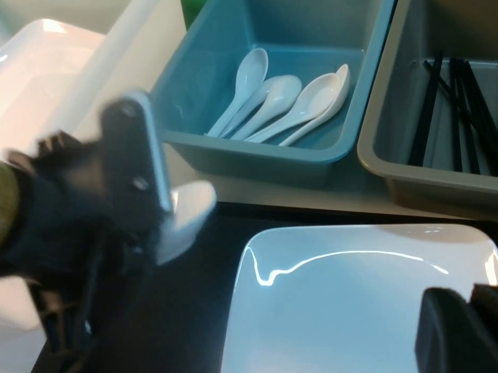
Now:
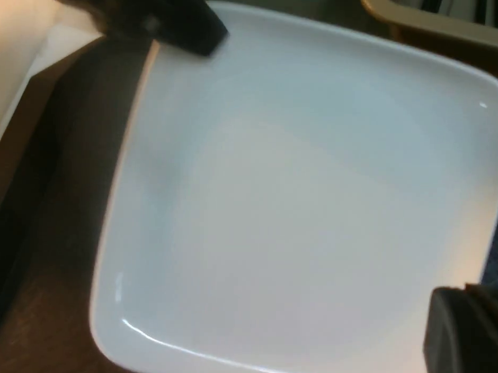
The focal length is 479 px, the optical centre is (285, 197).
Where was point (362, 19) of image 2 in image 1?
[361, 175]
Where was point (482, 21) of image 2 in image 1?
[460, 169]
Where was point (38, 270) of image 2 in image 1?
out of view
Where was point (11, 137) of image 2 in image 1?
hidden
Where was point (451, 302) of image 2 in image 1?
on the gripper
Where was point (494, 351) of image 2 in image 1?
on the gripper
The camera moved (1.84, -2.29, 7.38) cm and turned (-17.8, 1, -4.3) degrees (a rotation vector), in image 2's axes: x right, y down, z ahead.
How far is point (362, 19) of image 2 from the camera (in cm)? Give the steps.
Same point in image 1: (361, 175)
Lens distortion: small
Without the rotation = (361, 175) rotated by (17.8, -1, 4.3) degrees = (364, 25)
Disparity in y = 25 − 19 = 6 px, too small to triangulate
Depth ≈ 42.1 cm
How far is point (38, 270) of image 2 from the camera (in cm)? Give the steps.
Same point in image 1: out of view, so can't triangulate
Depth ≈ 37.1 cm
